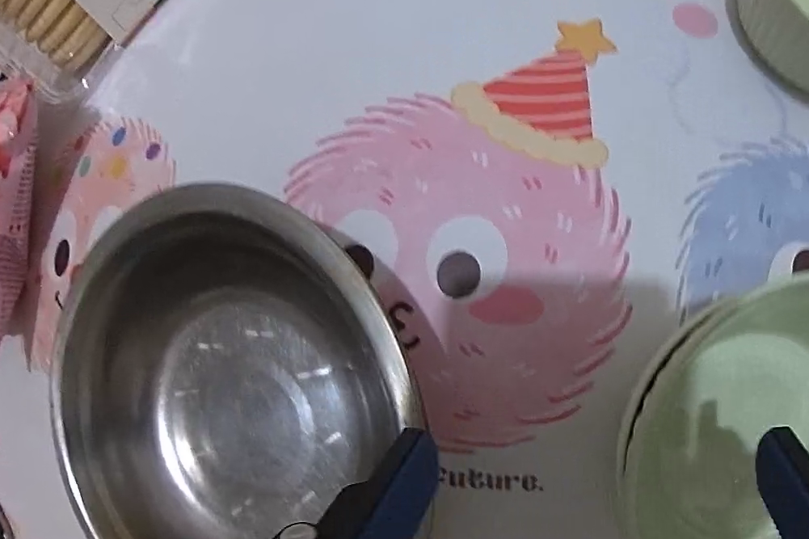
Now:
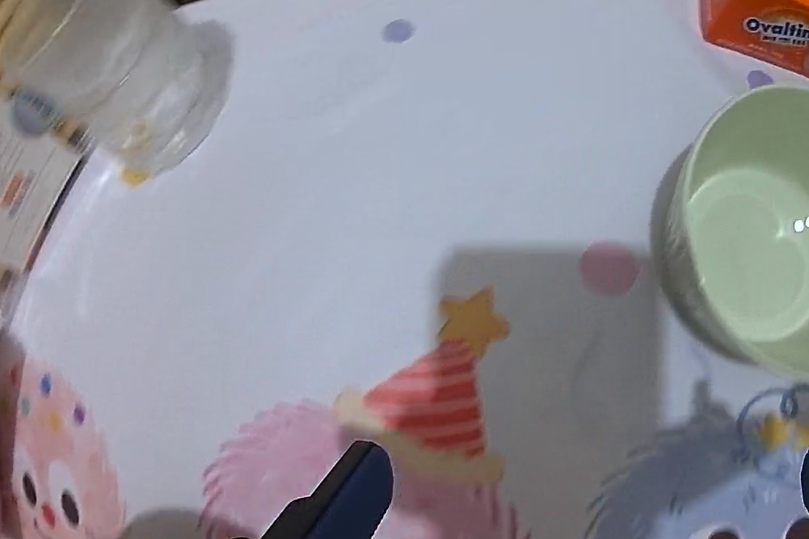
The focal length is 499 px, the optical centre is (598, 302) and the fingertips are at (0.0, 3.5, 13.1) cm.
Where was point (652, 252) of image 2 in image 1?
[729, 16]
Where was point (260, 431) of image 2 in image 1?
[368, 122]
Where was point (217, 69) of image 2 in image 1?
out of view
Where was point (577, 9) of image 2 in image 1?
out of view
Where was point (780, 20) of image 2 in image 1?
out of view
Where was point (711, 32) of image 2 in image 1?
out of view
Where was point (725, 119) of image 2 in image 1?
out of view
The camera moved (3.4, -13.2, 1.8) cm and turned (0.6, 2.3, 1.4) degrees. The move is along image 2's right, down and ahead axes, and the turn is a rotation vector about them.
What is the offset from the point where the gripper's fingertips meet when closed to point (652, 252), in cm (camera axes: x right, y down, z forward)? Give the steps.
Match in image 1: (729, 16)
Lens distortion: too large to triangulate
Depth ≈ 21.9 cm
Right of the camera = (x - centre x) · depth / focal length = (652 - 598) · 21.9 / 499 = 2.4 cm
Down from the camera = (y - centre y) · depth / focal length = (252 - 302) · 21.9 / 499 = -2.2 cm
Offset = (right, down, depth) - fingertips = (2.4, -2.2, 21.9) - (0.0, 3.5, 13.1) = (2.4, -5.7, 8.8) cm
Between the fingers? no
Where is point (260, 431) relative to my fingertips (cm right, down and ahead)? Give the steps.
Match in image 1: (368, 122)
Lens distortion: too large to triangulate
Depth ≈ 17.6 cm
Right of the camera ≈ -14.7 cm
Down from the camera ≈ 5.6 cm
Offset = (right, down, depth) - fingertips = (-14.7, 5.6, 17.6) - (0.0, 3.5, 13.1) = (-14.7, 2.1, 4.5) cm
Between the fingers? no
